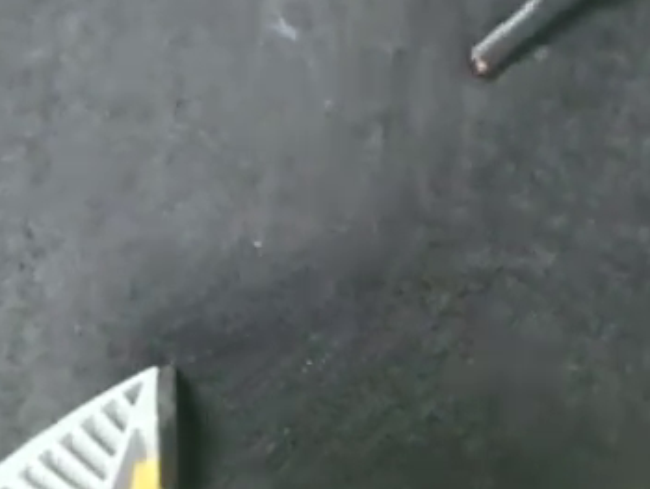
Checking: how far is point (28,73) from my camera right now?
A: 4.4 inches
B: 7.3 inches
C: 2.7 inches
A
I want to know how far point (156,77) is from the bare black counter located at (15,108).
0.8 inches
How far away does point (491,274) sit from the point where this was shot?
A: 11.2 inches
B: 16.4 inches
C: 5.2 inches
D: 7.6 inches
C
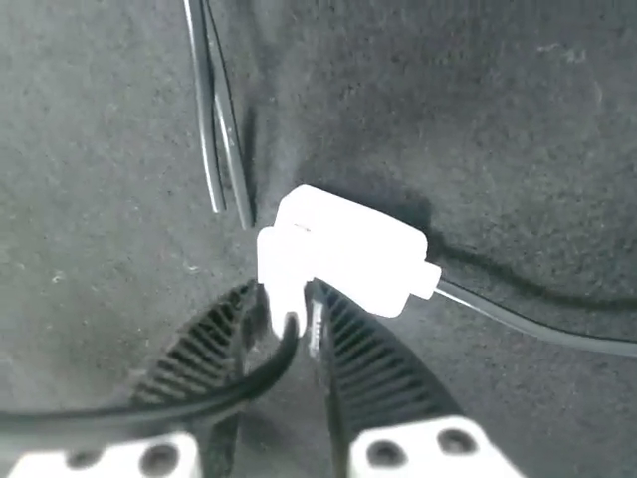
Checking: how far is the white plug located at (344,255) from my camera right now?
A: 8.0 inches
B: 11.4 inches
C: 3.9 inches
D: 5.6 inches
D
I want to know how far the white plug located at (344,255) is from point (392,154).
A: 1.4 inches
B: 5.1 inches
C: 2.7 inches
A
How far away does point (391,383) sit from the point where this was shot?
A: 2.6 inches
B: 1.8 inches
C: 1.3 inches
D: 3.6 inches
D
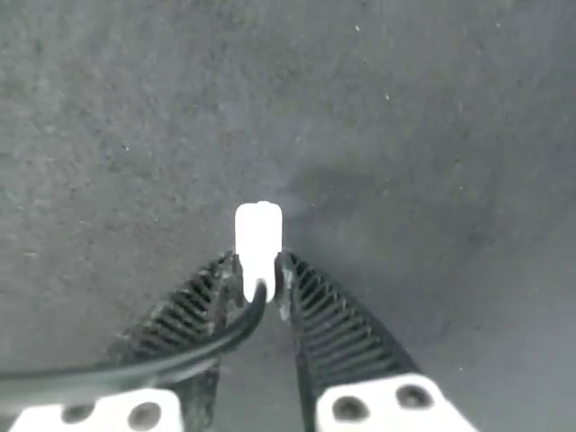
Checking: how far is the small white plug located at (258,229) from my camera right now?
A: 5.2 inches
B: 8.3 inches
A
I want to know how far the small white plug located at (258,229) is from point (370,207).
A: 4.7 inches
B: 2.1 inches
C: 7.0 inches
D: 3.1 inches
B
How far away does point (370,207) sit from the point where this was shot?
A: 6.4 inches
B: 3.2 inches
C: 1.6 inches
D: 12.7 inches
A
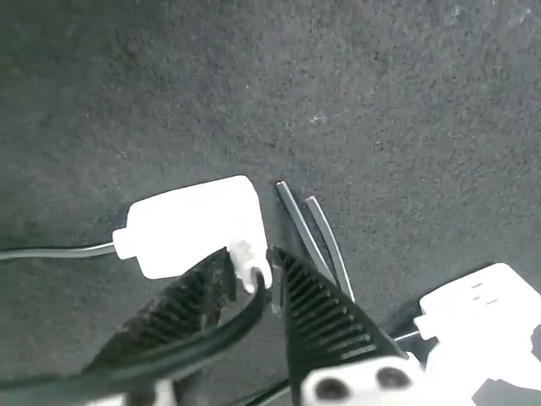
Checking: how far is point (323,363) from my camera right now?
A: 12.0 inches
B: 1.7 inches
C: 3.2 inches
D: 6.2 inches
C
I want to know how far point (323,363) is from the white casing located at (482,317).
A: 6.3 inches
B: 9.2 inches
A
How far away does point (82,18) sit from the point where this was shot?
A: 8.0 inches
B: 4.7 inches
B
